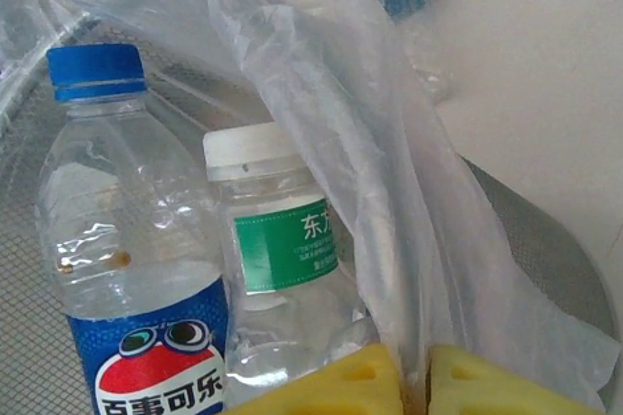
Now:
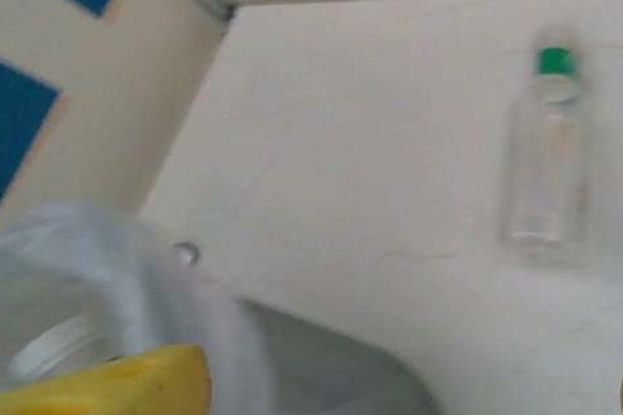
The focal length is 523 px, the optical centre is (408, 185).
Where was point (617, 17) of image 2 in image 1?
out of view
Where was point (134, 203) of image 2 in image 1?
hidden
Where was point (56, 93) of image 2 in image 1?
out of view
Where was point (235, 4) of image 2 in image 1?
out of view
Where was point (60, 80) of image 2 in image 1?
out of view
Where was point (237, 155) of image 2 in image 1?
hidden
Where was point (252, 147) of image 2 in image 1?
hidden
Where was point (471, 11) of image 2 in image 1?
out of view
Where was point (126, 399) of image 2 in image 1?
on the gripper
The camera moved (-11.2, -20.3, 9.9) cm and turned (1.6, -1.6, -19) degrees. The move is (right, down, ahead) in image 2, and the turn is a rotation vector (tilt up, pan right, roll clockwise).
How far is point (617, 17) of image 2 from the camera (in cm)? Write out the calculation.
In image 1: out of view, so can't triangulate
Depth ≈ 47.1 cm
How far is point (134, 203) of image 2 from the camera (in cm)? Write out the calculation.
In image 1: hidden, so can't triangulate
Depth ≈ 75.3 cm
